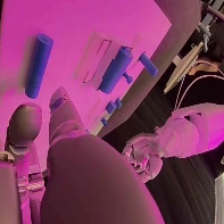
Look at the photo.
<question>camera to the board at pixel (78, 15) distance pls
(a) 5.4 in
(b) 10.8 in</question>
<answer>a</answer>
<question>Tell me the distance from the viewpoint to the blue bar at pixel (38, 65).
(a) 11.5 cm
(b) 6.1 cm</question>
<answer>a</answer>
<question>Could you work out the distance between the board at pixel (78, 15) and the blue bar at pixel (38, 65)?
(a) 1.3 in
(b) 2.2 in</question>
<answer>b</answer>
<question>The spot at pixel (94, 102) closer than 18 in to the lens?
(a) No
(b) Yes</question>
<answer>b</answer>
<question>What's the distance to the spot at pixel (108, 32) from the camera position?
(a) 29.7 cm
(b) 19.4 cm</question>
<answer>b</answer>
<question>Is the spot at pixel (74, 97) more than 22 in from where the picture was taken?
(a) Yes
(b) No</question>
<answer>b</answer>
